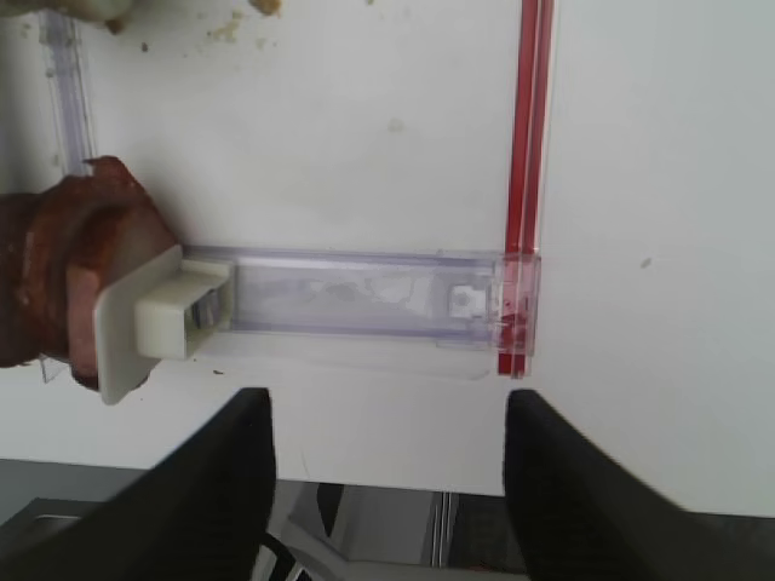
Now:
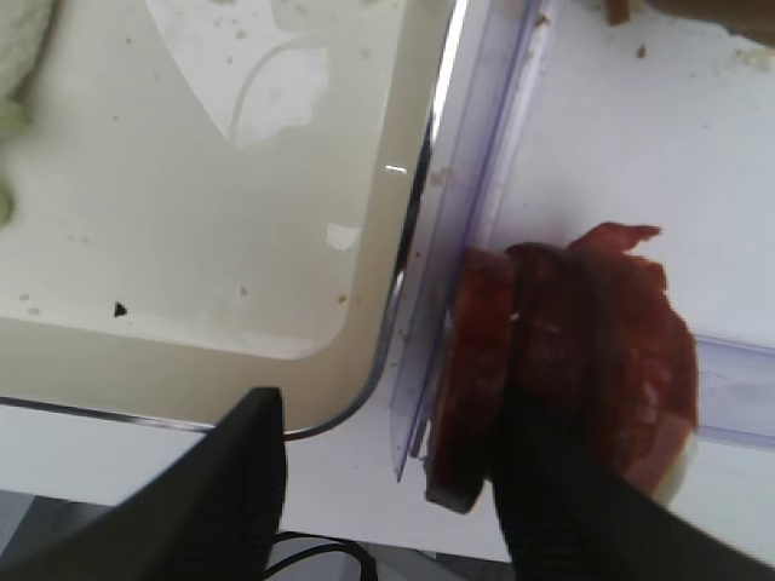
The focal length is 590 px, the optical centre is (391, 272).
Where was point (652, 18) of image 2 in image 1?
[142, 24]
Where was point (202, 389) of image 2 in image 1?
out of view
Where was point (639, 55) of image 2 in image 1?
[144, 49]
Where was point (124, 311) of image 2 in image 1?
out of view
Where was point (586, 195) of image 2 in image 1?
[155, 156]
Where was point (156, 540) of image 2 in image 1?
on the gripper
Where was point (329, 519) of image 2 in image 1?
[80, 453]
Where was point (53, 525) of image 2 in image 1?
[20, 537]
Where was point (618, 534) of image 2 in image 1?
on the gripper
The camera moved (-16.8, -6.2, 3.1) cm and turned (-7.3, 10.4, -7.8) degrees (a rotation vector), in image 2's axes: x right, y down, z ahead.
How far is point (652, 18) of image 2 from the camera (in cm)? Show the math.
In image 1: (142, 24)
Lens distortion: small
Without the rotation = (142, 24) rotated by (7.3, -10.4, 7.8) degrees = (29, -148)
Shift in x = 29 - 652 = -623 px
Pixels from centre = 29 - 391 = -362 px
Depth = (focal length * move right - pixels from centre * move ahead) / shift = (590 * (-16.8) - (-362) * 3.1) / (-623) = (-9912 - (-1122.2)) / (-623) = -8789.8 / (-623) = 14.1 cm
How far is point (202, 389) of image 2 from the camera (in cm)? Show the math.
In image 1: out of view, so can't triangulate
Depth: about 16.7 cm
